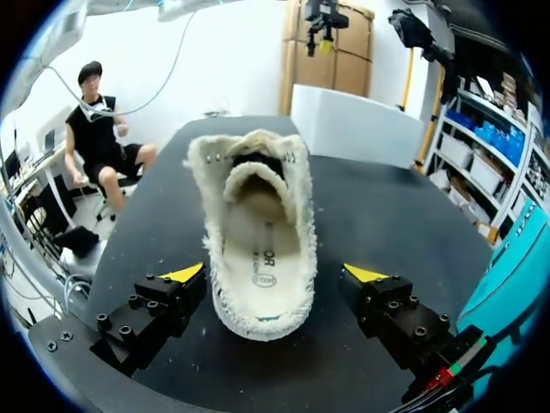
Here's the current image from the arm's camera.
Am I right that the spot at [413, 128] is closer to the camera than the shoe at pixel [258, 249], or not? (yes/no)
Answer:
no
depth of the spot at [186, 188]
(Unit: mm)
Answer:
249 mm
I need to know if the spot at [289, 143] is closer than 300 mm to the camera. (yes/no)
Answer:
yes
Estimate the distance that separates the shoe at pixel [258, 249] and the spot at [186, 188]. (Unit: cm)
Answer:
16.7 cm
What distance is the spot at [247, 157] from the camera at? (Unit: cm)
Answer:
20.1 cm
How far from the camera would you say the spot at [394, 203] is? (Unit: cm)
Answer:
26.0 cm
